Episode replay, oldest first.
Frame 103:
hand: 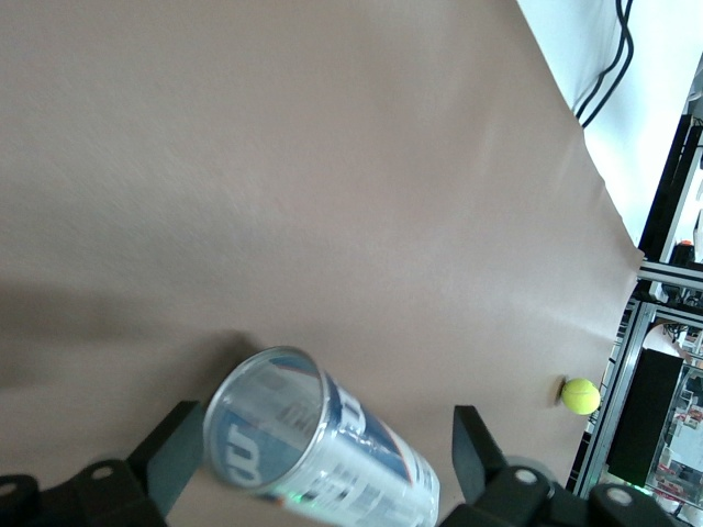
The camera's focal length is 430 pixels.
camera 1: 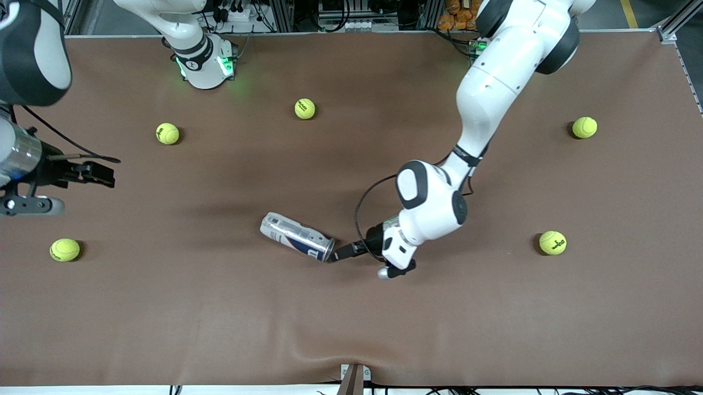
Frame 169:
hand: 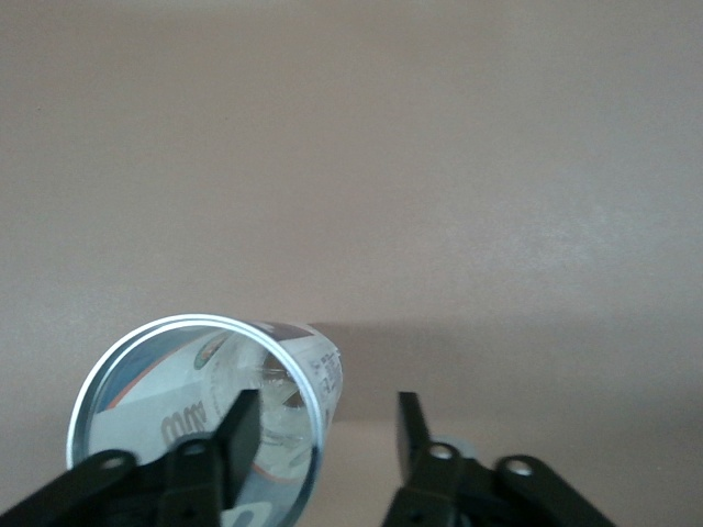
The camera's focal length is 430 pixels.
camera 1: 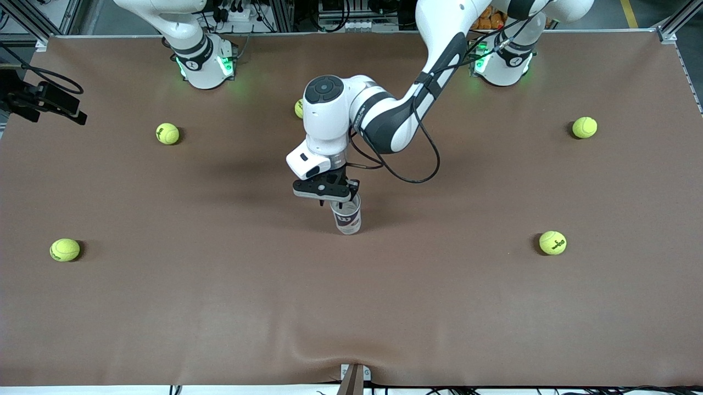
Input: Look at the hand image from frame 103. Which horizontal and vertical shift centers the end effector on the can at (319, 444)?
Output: 0.005 m left; 0.018 m down.
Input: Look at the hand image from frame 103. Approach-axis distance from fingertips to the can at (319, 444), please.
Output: 0.021 m.
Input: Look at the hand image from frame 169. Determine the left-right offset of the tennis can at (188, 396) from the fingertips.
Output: 0.071 m left.
